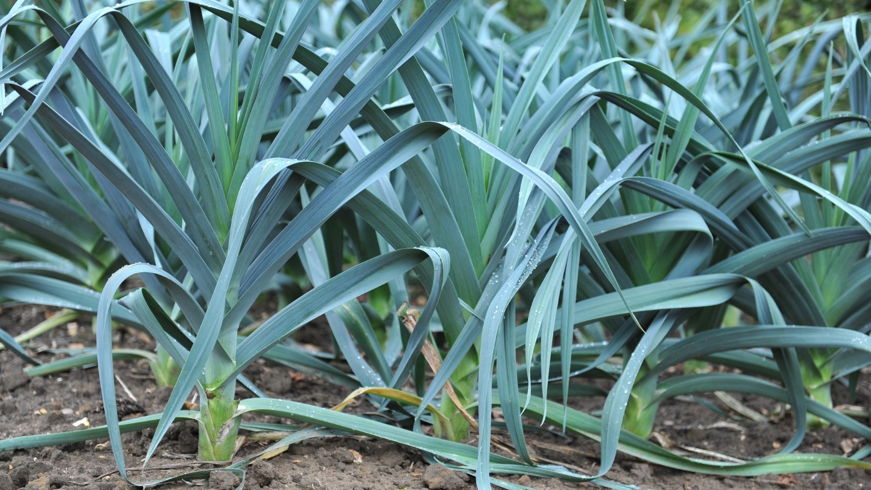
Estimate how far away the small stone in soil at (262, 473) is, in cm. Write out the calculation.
Edge pixels: (260, 459), (260, 487)
True size: about 3.1 cm
Apparent size = 487 - 459 = 28 px
Focal length: about 2400 px
Distance from the camera = focal length * true size / apparent size = 2400 * 3.1 / 28 = 265.7 cm
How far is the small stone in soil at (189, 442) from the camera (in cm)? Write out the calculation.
Edge pixels: (188, 427), (188, 454)
True size: about 3.1 cm
Apparent size = 454 - 427 = 27 px
Distance from the camera = focal length * true size / apparent size = 2400 * 3.1 / 27 = 275.6 cm
